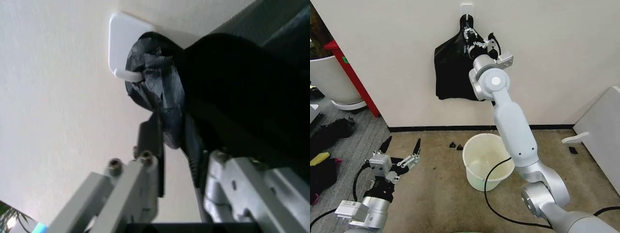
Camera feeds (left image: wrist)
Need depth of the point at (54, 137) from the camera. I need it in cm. 28.6
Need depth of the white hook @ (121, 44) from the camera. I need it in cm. 16.2
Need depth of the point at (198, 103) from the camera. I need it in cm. 12.0
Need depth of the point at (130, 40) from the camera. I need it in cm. 15.7
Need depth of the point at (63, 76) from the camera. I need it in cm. 21.2
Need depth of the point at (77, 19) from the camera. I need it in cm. 17.0
